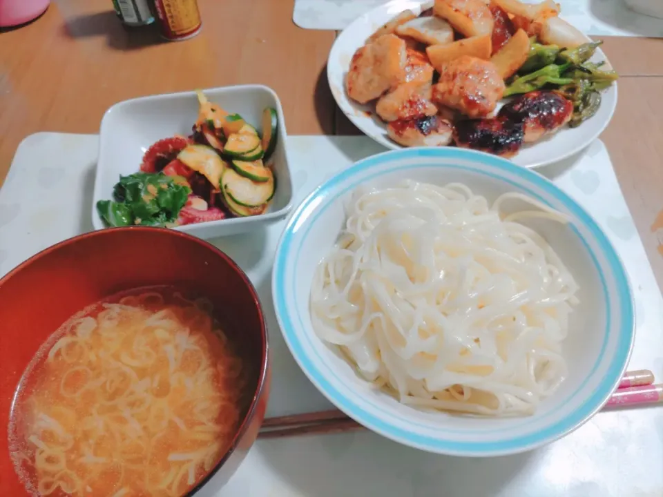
> Can you estimate how long the sliced cucumber at (246, 189) is? In centimeters, please. Roughly is fine. Just the number.
3
> How wide is the cold udon noodle pile at (447, 299), for grasping purposes? In centimeters, please. Roughly is fine. Just the number.
12
> How wide is the white square ceramic dish, for grasping purposes? In centimeters, please. Roughly is fine. Just the number.
11
> What is the length of the chopstick at (343, 424) at its widest or tallest, whichever is longer? In centimeters, please. Roughly is fine. Just the number.
19
> What's the as-the-crow-flies distance from the sliced cucumber at (246, 189) to the white square ceramic dish at (180, 119)? In centimeters, please. Roughly is fine. Just the number.
8
